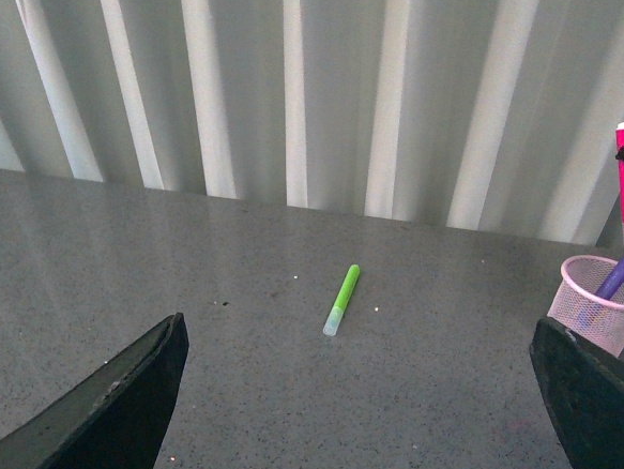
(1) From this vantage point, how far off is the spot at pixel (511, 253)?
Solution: I'd say 65.3 centimetres.
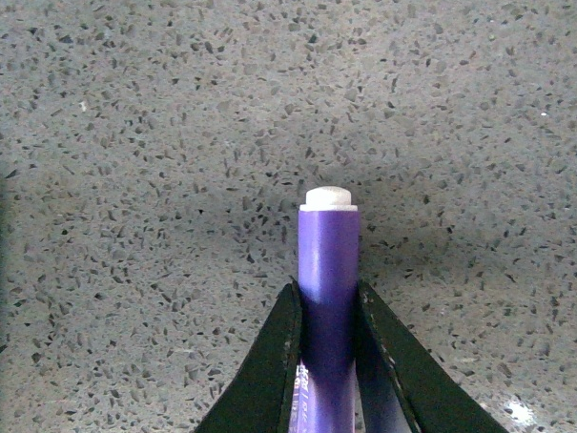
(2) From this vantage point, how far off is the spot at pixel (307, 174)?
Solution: I'd say 10.8 centimetres.
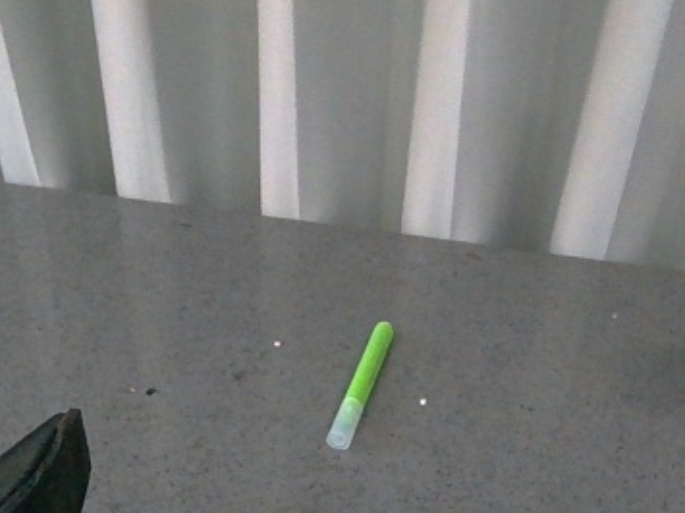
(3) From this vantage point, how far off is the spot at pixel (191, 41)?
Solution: I'd say 72.2 centimetres.
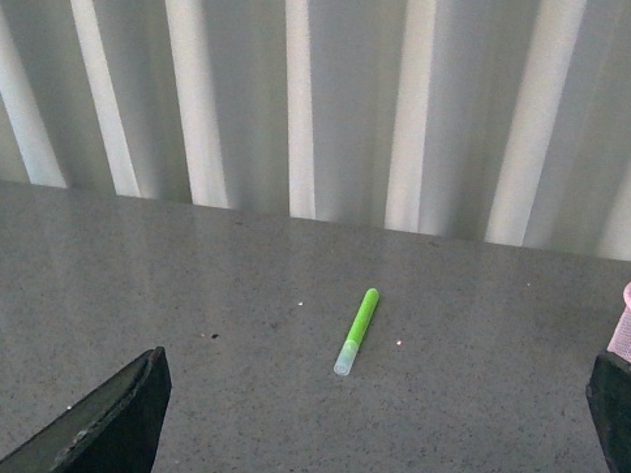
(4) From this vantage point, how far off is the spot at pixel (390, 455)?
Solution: I'd say 40.7 centimetres.
